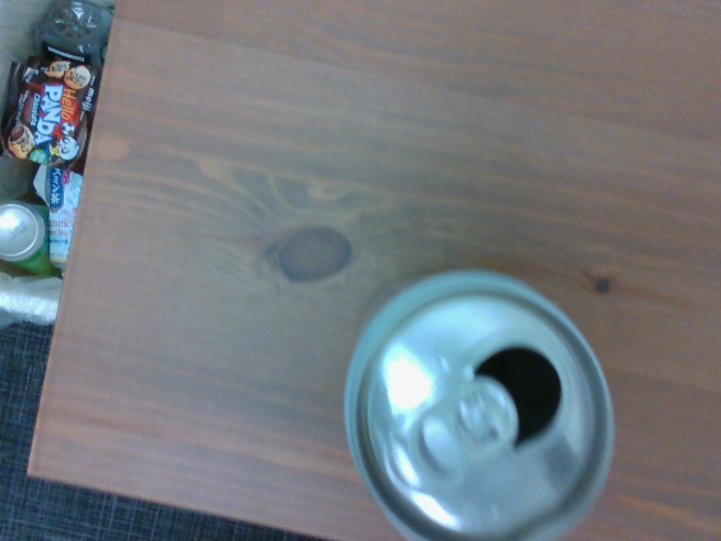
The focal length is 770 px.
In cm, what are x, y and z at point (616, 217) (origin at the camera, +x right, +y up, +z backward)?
(9.1, 1.9, -27.7)

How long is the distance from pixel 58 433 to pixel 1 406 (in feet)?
2.603

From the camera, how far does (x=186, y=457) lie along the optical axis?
0.276 metres

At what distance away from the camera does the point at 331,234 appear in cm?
27.8

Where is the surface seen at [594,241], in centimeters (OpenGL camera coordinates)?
(8.3, 1.0, -27.7)

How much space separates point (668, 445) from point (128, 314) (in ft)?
0.643

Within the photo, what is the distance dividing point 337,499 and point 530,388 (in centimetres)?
11.7

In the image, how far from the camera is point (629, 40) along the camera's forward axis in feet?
0.915

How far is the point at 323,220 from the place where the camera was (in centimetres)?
27.8

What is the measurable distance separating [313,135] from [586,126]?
9.7cm

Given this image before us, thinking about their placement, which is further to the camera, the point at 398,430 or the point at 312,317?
the point at 312,317

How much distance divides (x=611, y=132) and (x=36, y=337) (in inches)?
34.27

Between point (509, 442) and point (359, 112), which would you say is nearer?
point (509, 442)

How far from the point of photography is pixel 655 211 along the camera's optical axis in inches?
10.89

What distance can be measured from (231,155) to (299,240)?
39 mm

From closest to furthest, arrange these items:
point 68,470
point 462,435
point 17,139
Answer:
1. point 462,435
2. point 68,470
3. point 17,139

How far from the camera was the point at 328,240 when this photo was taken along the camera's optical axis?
27.8cm

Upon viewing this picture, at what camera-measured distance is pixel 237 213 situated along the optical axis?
278 millimetres

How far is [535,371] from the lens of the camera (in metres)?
0.184

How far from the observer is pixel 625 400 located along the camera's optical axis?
27.5 cm

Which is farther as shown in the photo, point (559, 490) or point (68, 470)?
point (68, 470)

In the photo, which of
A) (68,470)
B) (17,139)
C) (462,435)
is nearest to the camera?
(462,435)

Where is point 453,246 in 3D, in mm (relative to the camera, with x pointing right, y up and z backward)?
(33, 8, -277)
